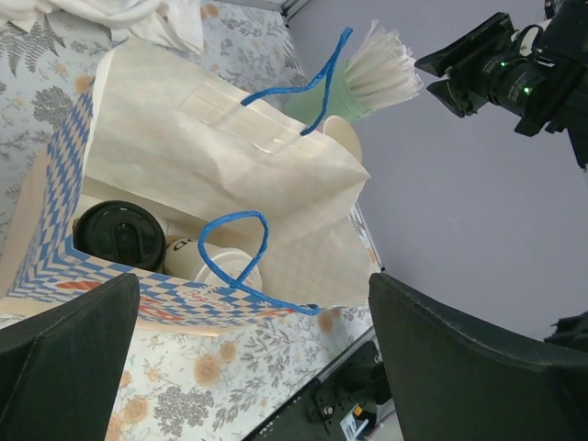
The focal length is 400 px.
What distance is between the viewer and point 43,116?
45.8 cm

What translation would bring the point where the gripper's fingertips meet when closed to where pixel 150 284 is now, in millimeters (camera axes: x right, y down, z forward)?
(-73, 19, 86)

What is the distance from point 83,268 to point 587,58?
501 mm

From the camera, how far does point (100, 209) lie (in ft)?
1.185

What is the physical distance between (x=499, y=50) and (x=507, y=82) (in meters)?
0.065

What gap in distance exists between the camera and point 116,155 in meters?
0.385

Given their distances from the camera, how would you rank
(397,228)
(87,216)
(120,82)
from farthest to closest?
(397,228) → (87,216) → (120,82)

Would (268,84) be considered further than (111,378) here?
Yes

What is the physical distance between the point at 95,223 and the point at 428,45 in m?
0.729

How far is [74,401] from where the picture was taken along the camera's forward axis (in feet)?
0.297

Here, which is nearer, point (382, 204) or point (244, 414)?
point (244, 414)

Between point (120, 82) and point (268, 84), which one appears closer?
point (120, 82)

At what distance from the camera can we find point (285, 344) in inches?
25.08

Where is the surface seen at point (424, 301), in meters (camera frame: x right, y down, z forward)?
(0.035, 0.022, 0.110)

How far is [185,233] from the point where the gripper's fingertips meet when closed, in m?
0.405

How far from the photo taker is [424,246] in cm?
91.4

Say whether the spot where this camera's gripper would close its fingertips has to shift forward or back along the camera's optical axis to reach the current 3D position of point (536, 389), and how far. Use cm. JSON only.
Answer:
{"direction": "back", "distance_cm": 8.5}

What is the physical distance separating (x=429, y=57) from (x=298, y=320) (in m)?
0.448

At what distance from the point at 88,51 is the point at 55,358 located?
565 mm

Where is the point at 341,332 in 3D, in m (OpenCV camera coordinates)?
(0.086, 0.208, 0.742)

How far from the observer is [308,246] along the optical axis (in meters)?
0.413

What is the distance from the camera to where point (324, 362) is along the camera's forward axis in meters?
0.691

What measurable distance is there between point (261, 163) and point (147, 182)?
0.430ft

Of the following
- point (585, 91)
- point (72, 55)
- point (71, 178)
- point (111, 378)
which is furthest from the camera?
point (72, 55)

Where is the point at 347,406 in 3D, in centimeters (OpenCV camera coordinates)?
(9.2, 32.2, 68.7)

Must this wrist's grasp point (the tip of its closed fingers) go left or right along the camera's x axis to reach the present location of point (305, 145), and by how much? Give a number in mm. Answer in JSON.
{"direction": "right", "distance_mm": 25}

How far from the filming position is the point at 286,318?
65.1cm
